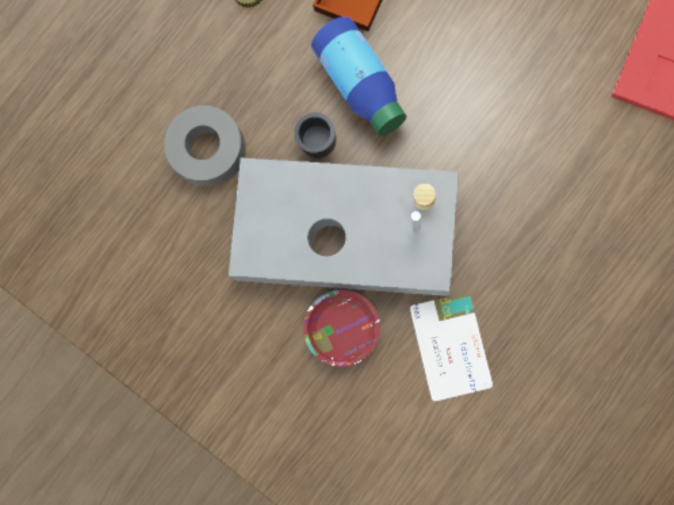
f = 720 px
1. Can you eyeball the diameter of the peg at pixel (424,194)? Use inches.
0.7
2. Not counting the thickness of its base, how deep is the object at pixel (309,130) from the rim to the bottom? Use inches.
0.7
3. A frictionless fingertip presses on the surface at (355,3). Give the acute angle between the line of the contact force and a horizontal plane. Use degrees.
90
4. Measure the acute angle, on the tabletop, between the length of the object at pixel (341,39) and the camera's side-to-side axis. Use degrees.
58
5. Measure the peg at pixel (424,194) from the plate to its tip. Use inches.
0.6
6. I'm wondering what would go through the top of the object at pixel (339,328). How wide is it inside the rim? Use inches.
2.4
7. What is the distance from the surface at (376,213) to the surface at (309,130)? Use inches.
4.3
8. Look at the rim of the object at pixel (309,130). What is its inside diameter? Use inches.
1.1
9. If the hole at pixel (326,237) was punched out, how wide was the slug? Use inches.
1.3
